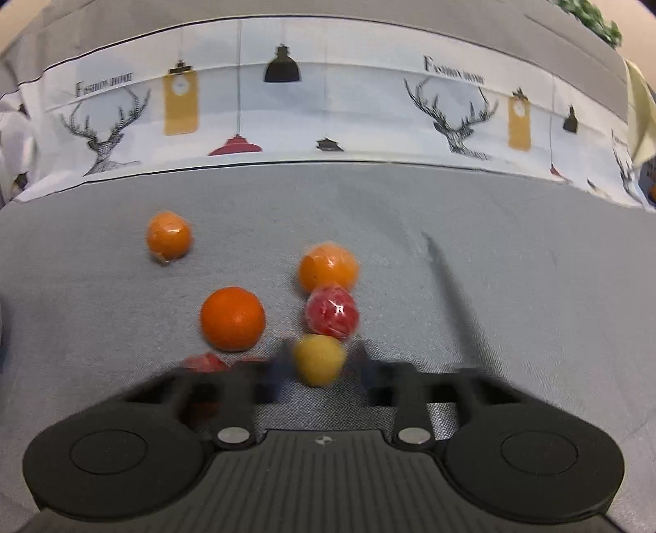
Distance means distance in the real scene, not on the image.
(1) Measure the straight-line distance from the spot at x=316, y=195 to the spot at x=121, y=273.
Solution: 198 mm
(2) Distance of the spot at x=121, y=273 from the lens?
Solution: 205 mm
(3) Can you tell how far the spot at x=549, y=141 is from the camera?
Solution: 470 mm
(4) How far off is the spot at x=316, y=195 from whoever took this picture?
Solution: 304 mm
(5) Give me the depth of the spot at x=339, y=414.
Solution: 134 mm
(6) If I'm looking through this camera, how far away is the spot at x=482, y=362?
Solution: 155 mm
(7) Can you tell how far the spot at x=551, y=420 is from the camera?
Solution: 51 mm
